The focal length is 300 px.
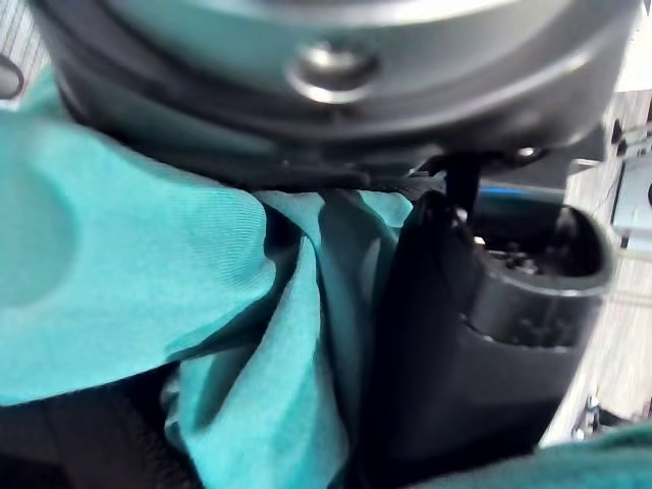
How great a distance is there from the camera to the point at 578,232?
0.171 ft

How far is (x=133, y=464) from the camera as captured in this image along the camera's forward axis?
0.05 meters

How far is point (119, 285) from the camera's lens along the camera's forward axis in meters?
0.05

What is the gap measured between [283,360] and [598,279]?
52 millimetres

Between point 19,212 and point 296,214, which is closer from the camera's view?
point 19,212

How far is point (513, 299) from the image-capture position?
0.04 metres

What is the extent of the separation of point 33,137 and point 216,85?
30 millimetres

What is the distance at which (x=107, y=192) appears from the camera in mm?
49

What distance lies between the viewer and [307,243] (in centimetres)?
6.3

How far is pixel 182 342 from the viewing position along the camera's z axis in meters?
0.06

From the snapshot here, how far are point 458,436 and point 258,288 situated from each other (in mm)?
45

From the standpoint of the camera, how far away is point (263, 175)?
6.4 centimetres

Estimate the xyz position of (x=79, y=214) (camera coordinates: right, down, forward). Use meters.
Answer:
(-0.040, -0.007, 0.047)

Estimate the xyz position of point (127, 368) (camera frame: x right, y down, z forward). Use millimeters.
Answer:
(-36, 18, 53)

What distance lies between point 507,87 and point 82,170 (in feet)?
0.21

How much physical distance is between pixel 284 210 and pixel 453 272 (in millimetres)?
36

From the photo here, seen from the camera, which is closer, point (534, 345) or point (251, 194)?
point (534, 345)

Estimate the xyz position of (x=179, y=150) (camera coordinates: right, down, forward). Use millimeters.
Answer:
(-30, -21, 57)

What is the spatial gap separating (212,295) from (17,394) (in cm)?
3.2

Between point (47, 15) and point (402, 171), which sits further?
point (402, 171)

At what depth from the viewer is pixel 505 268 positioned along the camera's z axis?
0.04 meters
